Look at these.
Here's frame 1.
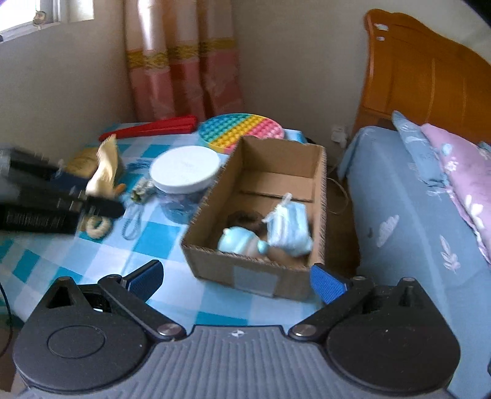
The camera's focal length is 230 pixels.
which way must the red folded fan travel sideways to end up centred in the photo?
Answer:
right
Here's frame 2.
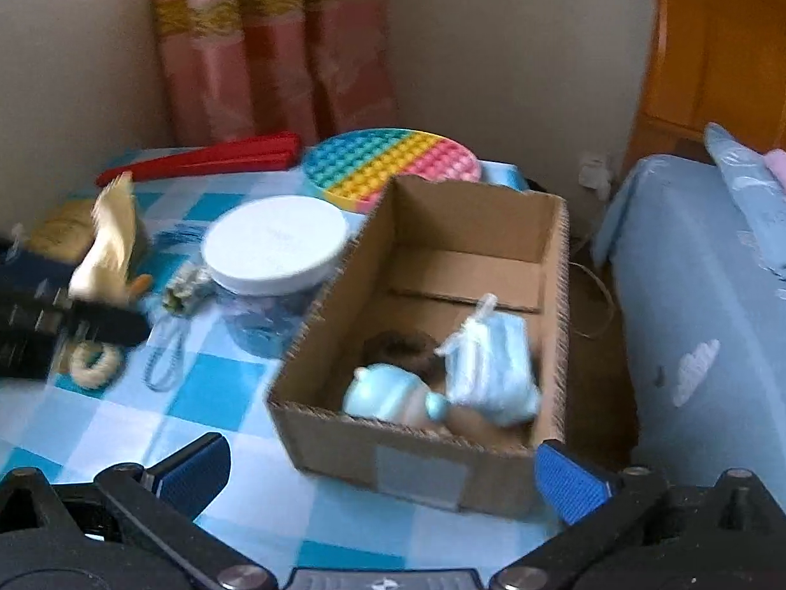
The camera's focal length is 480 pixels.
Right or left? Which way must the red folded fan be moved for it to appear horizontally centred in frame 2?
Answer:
right
